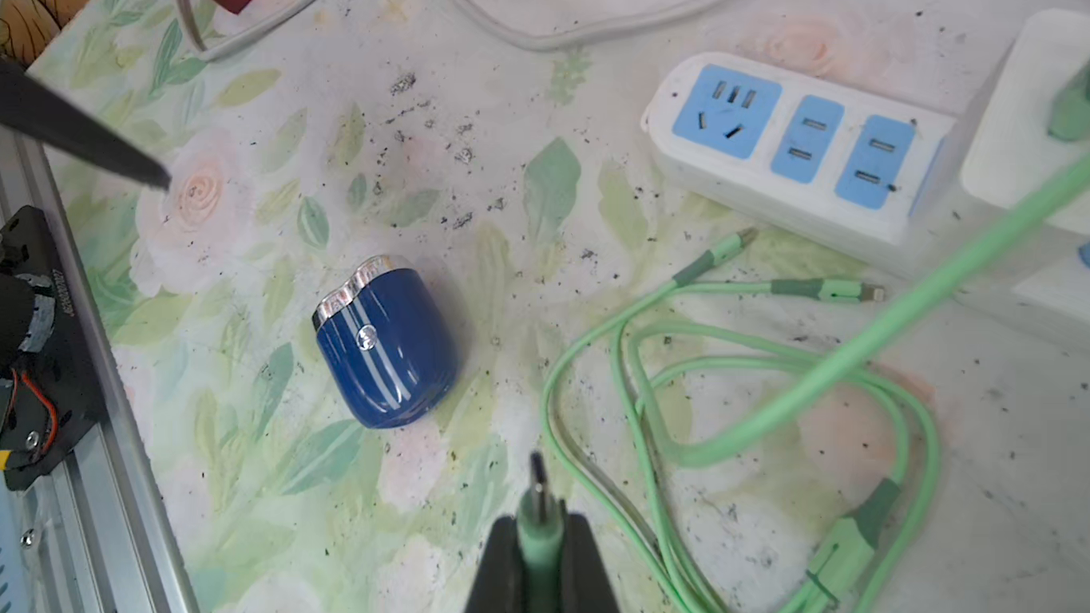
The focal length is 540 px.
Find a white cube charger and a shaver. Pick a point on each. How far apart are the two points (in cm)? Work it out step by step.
White cube charger: pixel (1016, 139), depth ≈ 13.4 cm
Shaver: pixel (389, 348), depth ≈ 23.5 cm
Gap across the image ≈ 19.8 cm
Depth gap = 23.5 - 13.4 = 10.1 cm
Straight-line distance = sqrt(gap across the image^2 + depth gap^2) = sqrt(19.8^2 + 10.1^2) = 22.2 cm
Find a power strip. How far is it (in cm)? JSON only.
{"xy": [784, 147], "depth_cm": 20.8}
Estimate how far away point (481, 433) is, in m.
0.241
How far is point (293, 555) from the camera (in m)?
0.253
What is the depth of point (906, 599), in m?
0.175
